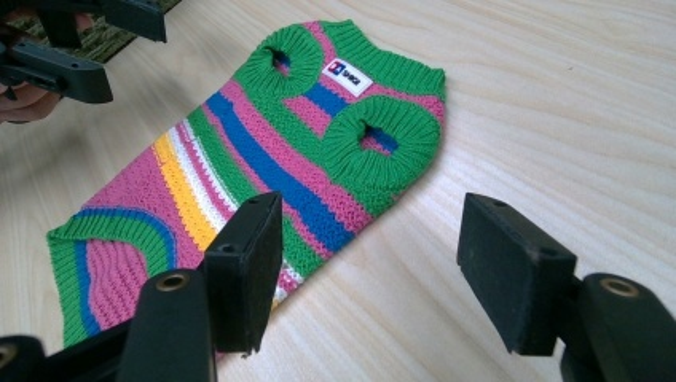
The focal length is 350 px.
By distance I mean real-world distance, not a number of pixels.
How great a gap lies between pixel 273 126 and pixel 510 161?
0.456 feet

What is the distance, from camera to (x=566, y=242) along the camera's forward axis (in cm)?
14.7

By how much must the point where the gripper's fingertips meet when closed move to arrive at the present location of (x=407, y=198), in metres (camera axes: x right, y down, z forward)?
(0.027, -0.003, 0.068)

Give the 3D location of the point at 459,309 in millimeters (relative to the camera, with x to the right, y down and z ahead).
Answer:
(53, 52, 150)

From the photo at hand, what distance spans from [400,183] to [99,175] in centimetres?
24.3

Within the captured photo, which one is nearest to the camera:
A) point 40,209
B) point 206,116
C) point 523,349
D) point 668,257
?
point 523,349

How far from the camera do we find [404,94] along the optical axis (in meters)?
0.200

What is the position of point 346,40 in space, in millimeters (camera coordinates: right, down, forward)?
(6, -103, 237)

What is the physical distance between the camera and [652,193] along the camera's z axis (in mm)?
145

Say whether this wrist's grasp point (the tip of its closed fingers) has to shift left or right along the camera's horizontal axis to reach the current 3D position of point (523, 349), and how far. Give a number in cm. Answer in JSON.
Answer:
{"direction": "right", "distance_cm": 3.1}

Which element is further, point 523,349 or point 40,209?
point 40,209

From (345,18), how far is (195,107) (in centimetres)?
13.5

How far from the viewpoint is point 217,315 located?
2.76 inches

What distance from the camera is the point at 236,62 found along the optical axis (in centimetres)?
28.2

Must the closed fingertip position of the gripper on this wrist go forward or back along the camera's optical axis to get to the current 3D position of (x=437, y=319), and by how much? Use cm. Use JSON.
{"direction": "forward", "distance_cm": 3.8}

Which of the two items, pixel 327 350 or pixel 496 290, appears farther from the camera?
pixel 327 350

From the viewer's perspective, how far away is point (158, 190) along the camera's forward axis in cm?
23.3

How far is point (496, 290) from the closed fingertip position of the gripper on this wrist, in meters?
0.045

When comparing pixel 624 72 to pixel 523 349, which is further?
pixel 624 72

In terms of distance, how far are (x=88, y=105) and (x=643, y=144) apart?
418 mm

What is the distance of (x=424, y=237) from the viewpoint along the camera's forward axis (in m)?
0.169

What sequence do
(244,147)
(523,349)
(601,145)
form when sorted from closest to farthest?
(523,349) < (601,145) < (244,147)

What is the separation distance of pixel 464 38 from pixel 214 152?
177mm

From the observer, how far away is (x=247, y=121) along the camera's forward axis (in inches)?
8.94

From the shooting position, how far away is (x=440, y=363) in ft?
0.469

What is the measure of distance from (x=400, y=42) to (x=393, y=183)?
0.114 meters

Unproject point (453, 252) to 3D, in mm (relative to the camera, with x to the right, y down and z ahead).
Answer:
(54, 29, 161)
